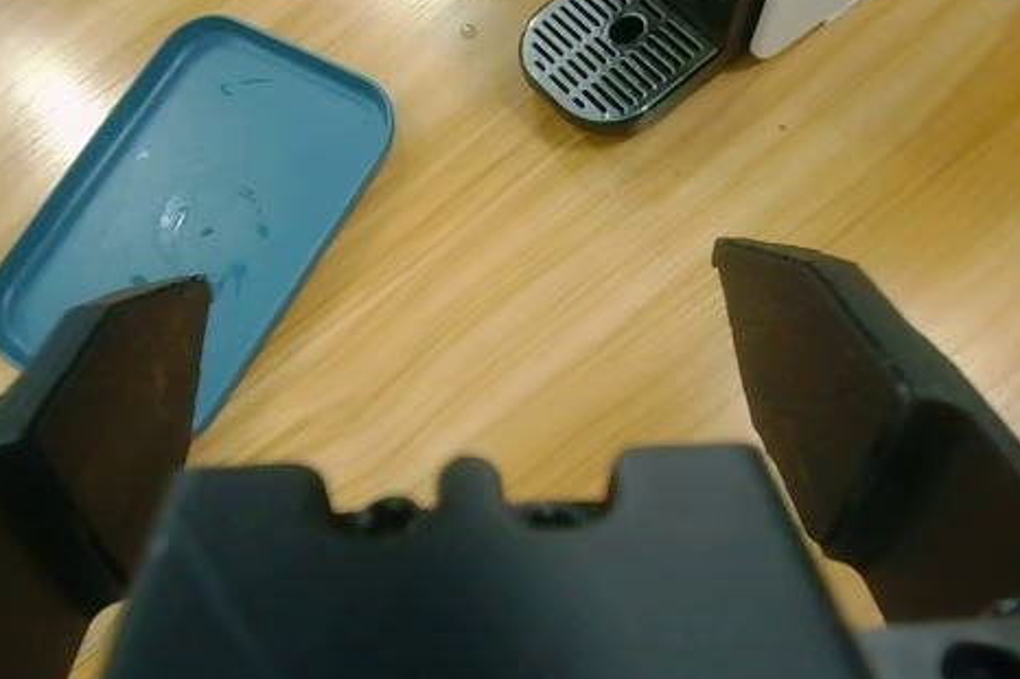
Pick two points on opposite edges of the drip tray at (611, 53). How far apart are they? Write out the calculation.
Physical span: about 7.6 cm
Edge pixels: (557, 106), (661, 3)
Span in pixels = sqrt((661 - 557)^2 + (106 - 3)^2) = 146 px
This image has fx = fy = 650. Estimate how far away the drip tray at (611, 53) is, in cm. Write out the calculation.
Depth = focal length * physical span / span in pixels = 650 * 7.6 / 146 = 33.8 cm
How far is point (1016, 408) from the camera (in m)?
0.277
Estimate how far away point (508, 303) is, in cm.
33.2
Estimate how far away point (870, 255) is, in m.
0.305
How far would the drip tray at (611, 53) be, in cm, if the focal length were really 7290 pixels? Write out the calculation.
Depth = focal length * physical span / span in pixels = 7290 * 7.6 / 146 = 379.5 cm
